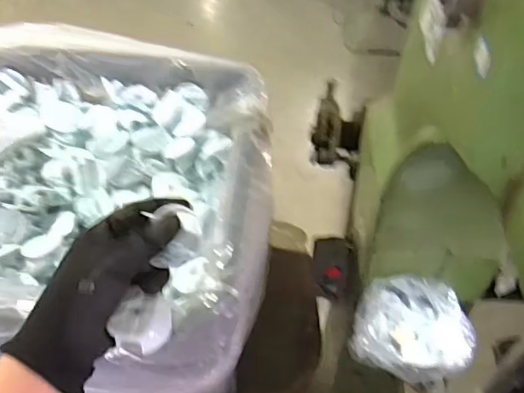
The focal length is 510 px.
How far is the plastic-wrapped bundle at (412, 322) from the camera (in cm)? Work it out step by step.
Opposite edges: (350, 336), (476, 335)
Actual span ≈ 15.1 cm
Span in pixels = √((476 − 350)² + (336 − 335)²) = 126 px
Depth = focal length × actual span ÷ span in pixels = 510 × 15.1 ÷ 126 = 61.1 cm
